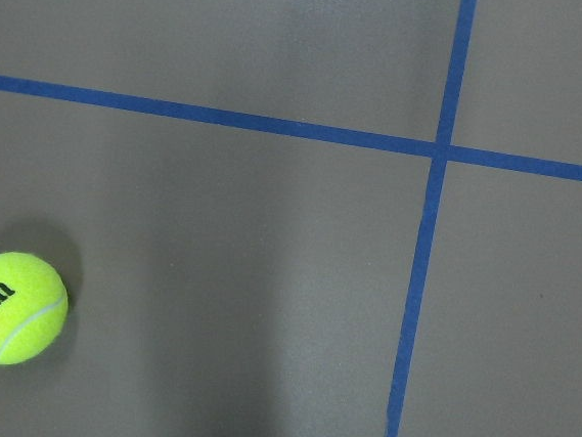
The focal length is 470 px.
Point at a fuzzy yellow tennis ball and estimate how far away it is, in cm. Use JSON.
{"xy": [8, 309], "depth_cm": 26.9}
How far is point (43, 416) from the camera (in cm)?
33.6
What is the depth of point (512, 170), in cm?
31.1
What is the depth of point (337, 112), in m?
0.32
